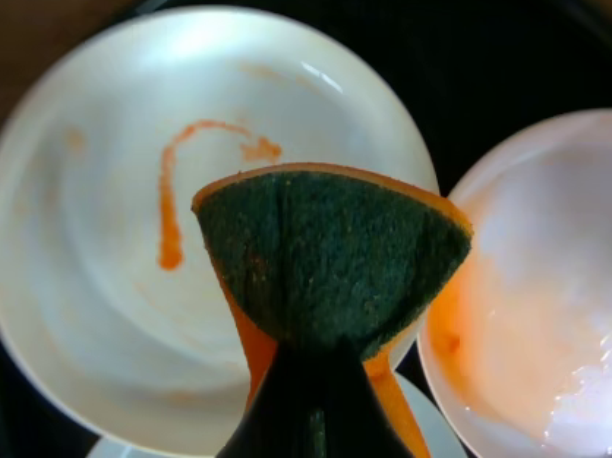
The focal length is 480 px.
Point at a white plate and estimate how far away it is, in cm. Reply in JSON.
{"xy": [116, 327], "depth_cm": 19.4}
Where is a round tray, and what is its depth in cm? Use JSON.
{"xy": [497, 54], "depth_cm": 25.2}
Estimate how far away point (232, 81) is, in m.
0.220
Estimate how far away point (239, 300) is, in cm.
9.3
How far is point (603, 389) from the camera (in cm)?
24.1
